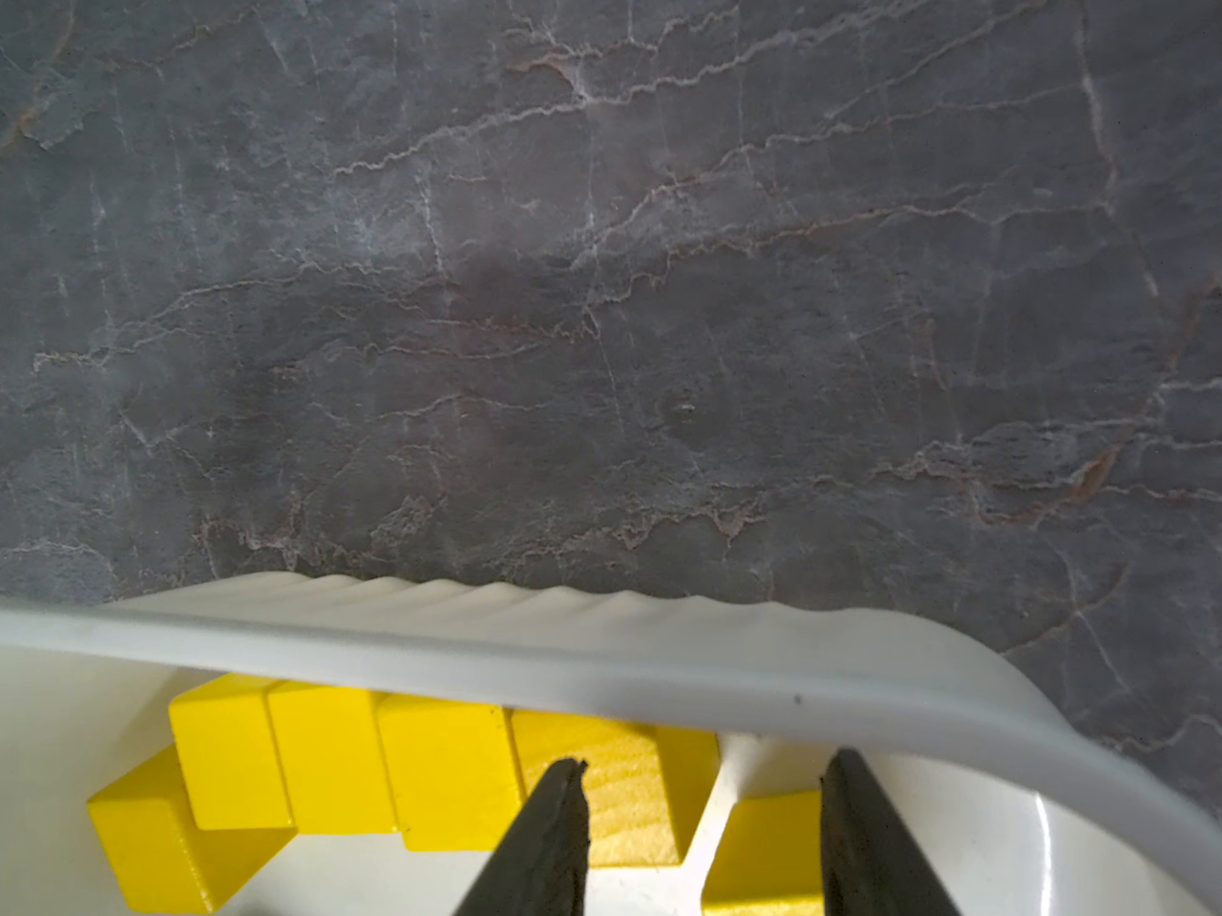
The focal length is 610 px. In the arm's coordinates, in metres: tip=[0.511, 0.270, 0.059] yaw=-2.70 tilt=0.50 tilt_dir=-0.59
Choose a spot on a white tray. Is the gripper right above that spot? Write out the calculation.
White tray: pixel (595, 668)
Where the gripper would land: (753, 694)
Gap right in the image: about -0.006 m
Gap up in the image: about 0.028 m
Image right, in the arm's axes = (cos(yaw), sin(yaw)) = (cos(-2.70), sin(-2.70)) = (-0.904, -0.427)
Image up, in the arm's axes = (-sin(yaw), cos(yaw)) = (0.427, -0.904)
Move = gap right * image right + gap up * image up = -0.006 * (-0.904, -0.427) + 0.028 * (0.427, -0.904) = (0.017, -0.023) m
Goal = tip + move = (0.511, 0.270) + (0.017, -0.023) = (0.528, 0.247) m
Distance to move = sqrt(0.017^2 + (-0.023)^2) = 0.029 m
Lined up (within 0.02 m)? 0.029 >= 0.02, so no
